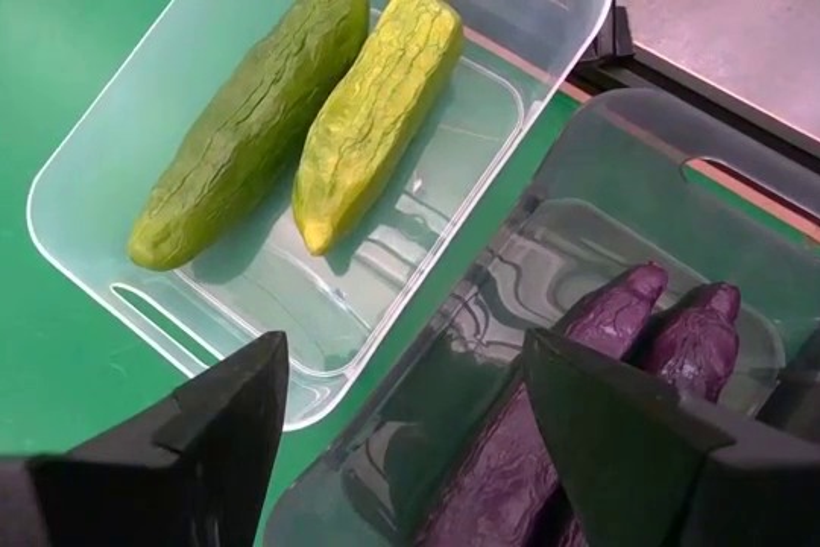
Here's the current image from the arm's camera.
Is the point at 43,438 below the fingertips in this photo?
yes
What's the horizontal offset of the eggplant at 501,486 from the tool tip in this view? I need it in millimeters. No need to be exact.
right 43
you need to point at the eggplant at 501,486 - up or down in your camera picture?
down
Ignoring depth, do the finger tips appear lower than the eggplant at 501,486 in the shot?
no
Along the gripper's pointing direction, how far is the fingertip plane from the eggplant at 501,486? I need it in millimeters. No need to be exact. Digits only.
40
